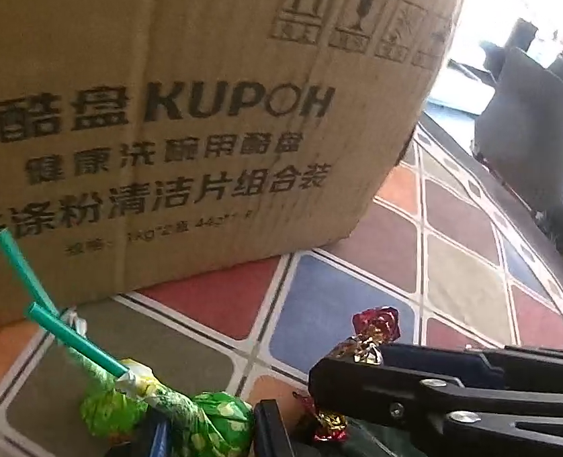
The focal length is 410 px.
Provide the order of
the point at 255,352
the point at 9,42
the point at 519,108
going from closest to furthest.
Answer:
1. the point at 9,42
2. the point at 255,352
3. the point at 519,108

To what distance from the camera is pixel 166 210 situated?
13.3 centimetres

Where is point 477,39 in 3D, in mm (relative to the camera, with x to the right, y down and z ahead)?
(1656, -1615, 2909)

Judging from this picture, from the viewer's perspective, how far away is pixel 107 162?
106 millimetres

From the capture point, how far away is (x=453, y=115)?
2916mm

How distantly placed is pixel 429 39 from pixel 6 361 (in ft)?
0.644

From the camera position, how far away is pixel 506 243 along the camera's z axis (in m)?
0.302

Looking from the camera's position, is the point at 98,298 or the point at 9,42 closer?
the point at 9,42

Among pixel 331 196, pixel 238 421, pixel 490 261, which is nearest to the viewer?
pixel 238 421

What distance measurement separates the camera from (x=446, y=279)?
238 millimetres

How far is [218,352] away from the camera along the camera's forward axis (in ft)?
0.507

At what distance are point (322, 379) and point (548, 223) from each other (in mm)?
612

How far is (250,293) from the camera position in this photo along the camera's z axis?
181 millimetres

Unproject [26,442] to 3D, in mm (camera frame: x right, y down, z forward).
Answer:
(-83, 69, 103)

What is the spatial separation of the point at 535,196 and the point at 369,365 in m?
1.356

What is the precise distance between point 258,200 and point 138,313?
0.065m

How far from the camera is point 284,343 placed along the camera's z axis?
16.7 centimetres

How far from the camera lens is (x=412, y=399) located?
101 millimetres

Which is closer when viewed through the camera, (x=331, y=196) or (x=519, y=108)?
(x=331, y=196)

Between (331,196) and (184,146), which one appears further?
(331,196)

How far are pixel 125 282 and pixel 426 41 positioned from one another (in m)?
0.147

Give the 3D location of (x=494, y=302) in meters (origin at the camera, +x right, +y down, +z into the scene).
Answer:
(0.140, 0.041, 0.241)

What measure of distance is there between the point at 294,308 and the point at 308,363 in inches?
1.09
